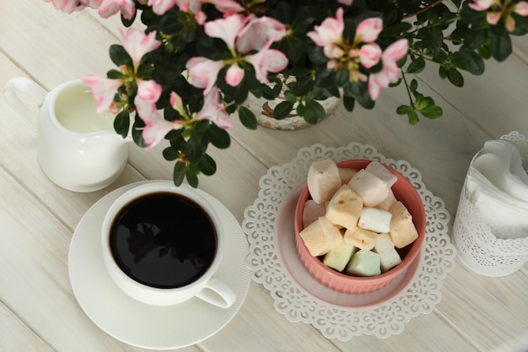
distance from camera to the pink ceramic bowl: 0.905m.
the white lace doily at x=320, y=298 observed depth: 0.939m.
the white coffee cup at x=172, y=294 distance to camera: 0.881m.
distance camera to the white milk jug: 0.903m.
